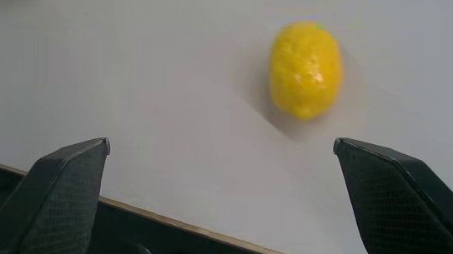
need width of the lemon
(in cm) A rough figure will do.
5 centimetres
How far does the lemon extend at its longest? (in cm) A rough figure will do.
7 centimetres
